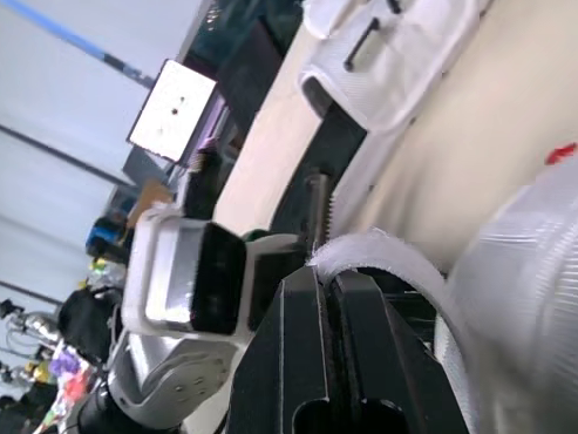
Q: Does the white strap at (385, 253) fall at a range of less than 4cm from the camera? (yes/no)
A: no
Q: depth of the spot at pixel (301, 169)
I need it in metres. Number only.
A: 0.365
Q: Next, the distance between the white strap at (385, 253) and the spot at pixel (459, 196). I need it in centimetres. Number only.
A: 16.4
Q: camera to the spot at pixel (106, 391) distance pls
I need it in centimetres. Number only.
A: 27.6
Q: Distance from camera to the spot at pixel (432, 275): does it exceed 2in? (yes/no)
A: yes
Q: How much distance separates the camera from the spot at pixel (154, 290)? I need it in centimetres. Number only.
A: 16.4
